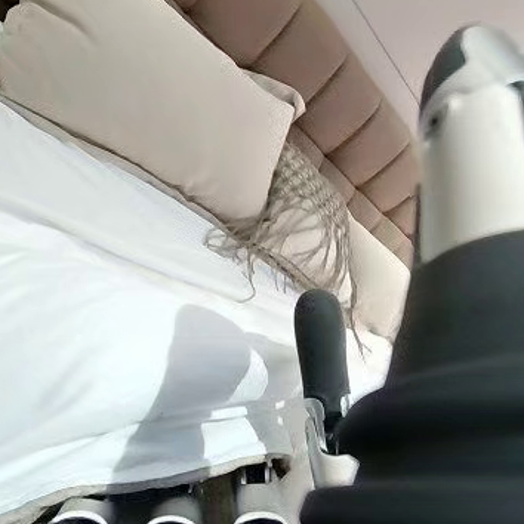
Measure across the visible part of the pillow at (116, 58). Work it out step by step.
Actual size ≈ 55.1 cm
Edge pixels: (21, 4), (279, 151)
Size in pixels = √((279 − 21)² + (151 − 4)²) = 297 px
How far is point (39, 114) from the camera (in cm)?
67.7
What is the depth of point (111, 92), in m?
0.724
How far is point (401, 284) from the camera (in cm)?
137.8
